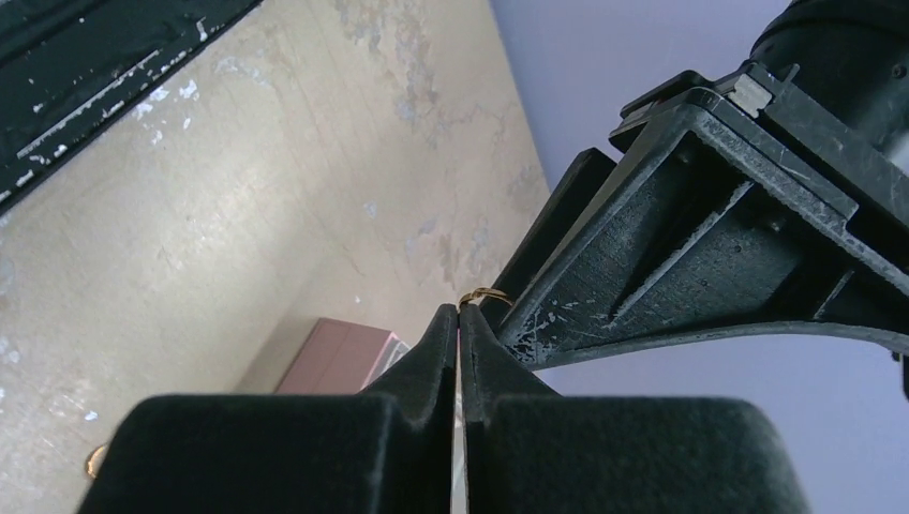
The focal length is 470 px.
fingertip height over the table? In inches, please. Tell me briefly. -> The drop is 8.8 inches.
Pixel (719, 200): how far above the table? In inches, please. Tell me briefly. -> It's 11.6 inches up.
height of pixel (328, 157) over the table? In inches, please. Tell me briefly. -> It's 0.0 inches up.
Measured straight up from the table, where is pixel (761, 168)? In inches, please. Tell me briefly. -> Its height is 11.9 inches.
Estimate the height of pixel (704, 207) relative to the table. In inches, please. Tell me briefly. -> Its height is 11.5 inches.
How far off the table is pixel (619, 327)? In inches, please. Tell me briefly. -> Its height is 10.7 inches.
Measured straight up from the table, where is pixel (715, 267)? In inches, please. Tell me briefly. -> It's 11.6 inches up.
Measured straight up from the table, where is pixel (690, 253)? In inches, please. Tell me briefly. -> It's 11.3 inches up.
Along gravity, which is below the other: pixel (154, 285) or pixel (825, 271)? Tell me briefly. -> Pixel (154, 285) is lower.
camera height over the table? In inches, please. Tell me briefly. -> It's 11.8 inches up.
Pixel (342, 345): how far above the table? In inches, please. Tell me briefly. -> Its height is 1.6 inches.
